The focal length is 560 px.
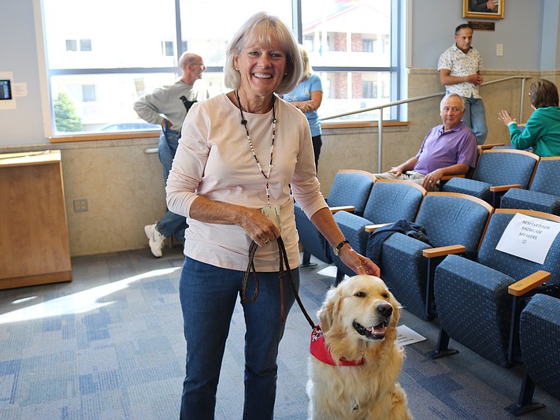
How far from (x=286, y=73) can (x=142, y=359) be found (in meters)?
1.90

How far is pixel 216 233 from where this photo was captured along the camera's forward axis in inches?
63.9

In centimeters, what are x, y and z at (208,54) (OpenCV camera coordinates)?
(-71, -154, 550)

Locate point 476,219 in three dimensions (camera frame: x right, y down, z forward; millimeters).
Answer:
(1052, 50, 2990)

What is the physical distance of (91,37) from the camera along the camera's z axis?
201 inches

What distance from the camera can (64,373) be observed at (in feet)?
9.25

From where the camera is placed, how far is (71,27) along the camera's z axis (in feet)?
16.4

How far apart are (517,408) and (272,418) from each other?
1198 mm

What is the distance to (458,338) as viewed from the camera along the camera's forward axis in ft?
8.87

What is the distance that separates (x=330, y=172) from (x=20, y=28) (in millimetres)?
3236

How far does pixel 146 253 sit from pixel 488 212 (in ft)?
10.6

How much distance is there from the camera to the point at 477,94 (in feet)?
20.2

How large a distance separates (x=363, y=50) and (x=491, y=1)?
1.65 m

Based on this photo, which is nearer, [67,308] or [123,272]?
[67,308]

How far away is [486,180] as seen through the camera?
14.7 ft

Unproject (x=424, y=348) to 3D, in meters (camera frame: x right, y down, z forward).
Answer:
(0.78, 0.75, 3.01)

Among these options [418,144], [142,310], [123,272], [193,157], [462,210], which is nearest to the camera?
[193,157]

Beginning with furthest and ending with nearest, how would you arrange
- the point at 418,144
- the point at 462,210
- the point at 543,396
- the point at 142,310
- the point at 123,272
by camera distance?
the point at 418,144 → the point at 123,272 → the point at 142,310 → the point at 462,210 → the point at 543,396

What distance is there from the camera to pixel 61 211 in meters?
4.16

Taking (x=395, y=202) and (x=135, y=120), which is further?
(x=135, y=120)

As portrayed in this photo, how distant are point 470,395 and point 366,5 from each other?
4.74 m

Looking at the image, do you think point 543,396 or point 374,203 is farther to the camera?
point 374,203

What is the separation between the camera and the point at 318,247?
13.1ft
